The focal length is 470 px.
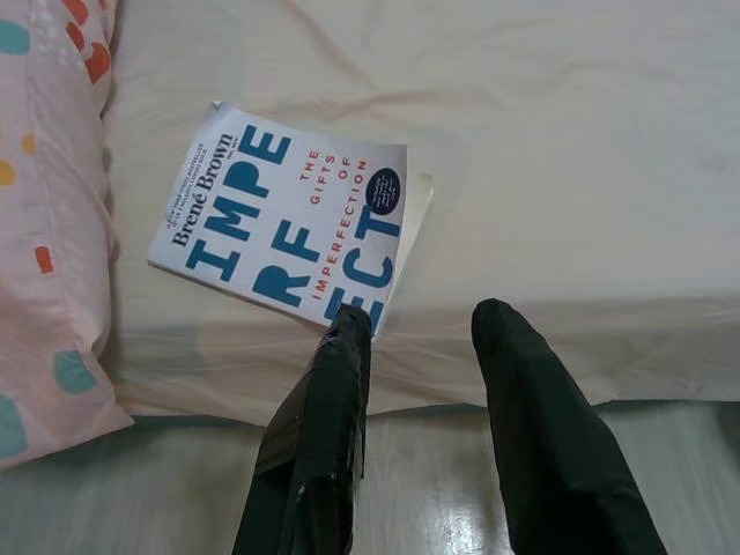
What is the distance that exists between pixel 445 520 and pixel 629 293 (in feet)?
1.510

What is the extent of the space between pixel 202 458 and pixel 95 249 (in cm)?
51.9

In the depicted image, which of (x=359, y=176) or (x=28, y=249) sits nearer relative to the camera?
(x=28, y=249)

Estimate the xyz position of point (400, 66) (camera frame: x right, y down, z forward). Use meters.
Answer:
(0.032, -0.218, 0.480)

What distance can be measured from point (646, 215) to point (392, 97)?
0.258m

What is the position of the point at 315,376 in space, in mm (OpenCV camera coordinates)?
(-9, 16, 76)

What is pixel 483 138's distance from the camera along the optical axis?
0.440 meters

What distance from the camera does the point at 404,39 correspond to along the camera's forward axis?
0.498 m

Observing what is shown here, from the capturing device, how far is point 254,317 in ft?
1.207

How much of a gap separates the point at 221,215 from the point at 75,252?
0.110 meters

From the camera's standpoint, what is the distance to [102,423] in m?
0.329

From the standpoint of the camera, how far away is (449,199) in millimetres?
408

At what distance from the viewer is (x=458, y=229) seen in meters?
0.395

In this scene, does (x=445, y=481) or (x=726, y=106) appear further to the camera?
(x=445, y=481)

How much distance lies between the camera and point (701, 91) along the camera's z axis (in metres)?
0.466

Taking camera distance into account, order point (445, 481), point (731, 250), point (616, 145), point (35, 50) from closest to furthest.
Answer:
point (35, 50) < point (731, 250) < point (616, 145) < point (445, 481)

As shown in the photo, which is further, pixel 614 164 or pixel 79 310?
pixel 614 164

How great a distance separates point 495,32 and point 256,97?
0.880 ft

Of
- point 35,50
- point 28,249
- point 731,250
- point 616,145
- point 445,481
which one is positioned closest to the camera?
point 28,249

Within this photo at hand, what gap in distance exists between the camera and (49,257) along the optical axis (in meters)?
0.292

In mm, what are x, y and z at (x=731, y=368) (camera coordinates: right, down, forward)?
(366, 91, 468)

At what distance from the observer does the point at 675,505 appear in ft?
2.236

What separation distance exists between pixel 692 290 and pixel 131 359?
18.10 inches
